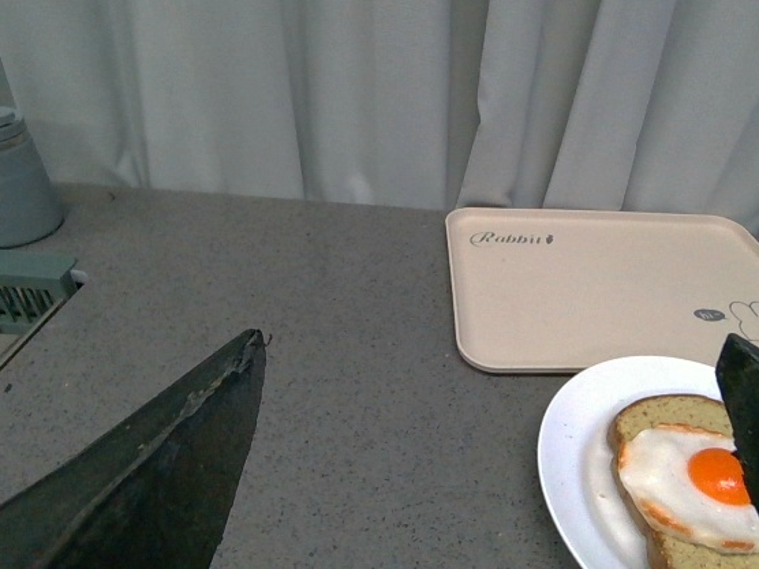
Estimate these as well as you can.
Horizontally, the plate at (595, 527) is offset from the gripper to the right.
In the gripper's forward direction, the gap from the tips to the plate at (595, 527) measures 12.8 cm.
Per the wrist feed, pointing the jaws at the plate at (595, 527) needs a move down.
